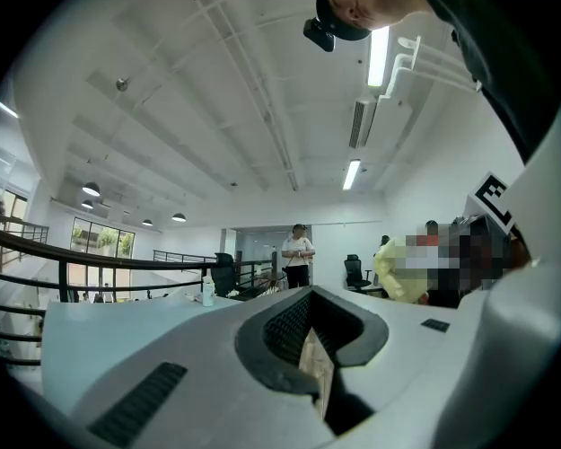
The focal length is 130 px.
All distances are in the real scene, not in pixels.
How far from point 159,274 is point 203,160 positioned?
513.8 centimetres

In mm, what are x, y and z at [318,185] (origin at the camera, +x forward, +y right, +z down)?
(4606, 1347, -1391)

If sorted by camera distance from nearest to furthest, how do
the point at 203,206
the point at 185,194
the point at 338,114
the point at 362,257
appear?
the point at 338,114
the point at 362,257
the point at 185,194
the point at 203,206

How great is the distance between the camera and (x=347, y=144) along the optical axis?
2598 millimetres

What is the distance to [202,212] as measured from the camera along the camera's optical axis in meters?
5.565

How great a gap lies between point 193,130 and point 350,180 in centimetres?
395.5

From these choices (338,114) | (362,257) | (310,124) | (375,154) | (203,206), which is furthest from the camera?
(203,206)

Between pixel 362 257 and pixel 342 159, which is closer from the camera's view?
pixel 342 159

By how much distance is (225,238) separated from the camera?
18.152 feet

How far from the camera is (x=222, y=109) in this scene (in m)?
1.974

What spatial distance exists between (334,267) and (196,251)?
210.16 inches

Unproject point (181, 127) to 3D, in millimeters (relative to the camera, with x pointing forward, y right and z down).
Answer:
(2266, -2286, -2231)

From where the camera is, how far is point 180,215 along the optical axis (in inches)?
170.97

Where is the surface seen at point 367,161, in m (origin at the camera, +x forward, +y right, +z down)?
(2.929, 2.249, -1.615)

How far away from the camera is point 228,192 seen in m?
5.346

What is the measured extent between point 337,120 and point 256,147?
1969 millimetres

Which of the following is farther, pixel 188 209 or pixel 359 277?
pixel 188 209

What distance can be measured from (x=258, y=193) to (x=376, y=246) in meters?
4.568

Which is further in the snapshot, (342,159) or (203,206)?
(203,206)

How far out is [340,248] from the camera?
3993mm

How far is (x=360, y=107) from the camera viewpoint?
124.3 centimetres

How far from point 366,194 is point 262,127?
3.853 metres

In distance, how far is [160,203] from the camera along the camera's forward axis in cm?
496.2
